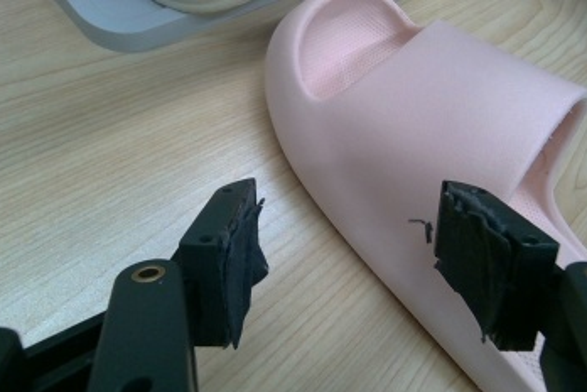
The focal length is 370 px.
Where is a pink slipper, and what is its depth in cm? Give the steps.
Location: (410, 108)
Edge pixels: (362, 258), (559, 78)
Size in the image = √((559 − 362)² + (258 − 78)²) = 267 px
Physical size ≈ 10.6 cm
Distance = focal length × physical size / size in the image = 370 × 10.6 / 267 = 14.7 cm
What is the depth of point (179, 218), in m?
0.16
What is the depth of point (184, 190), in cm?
16.1
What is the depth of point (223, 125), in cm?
18.0
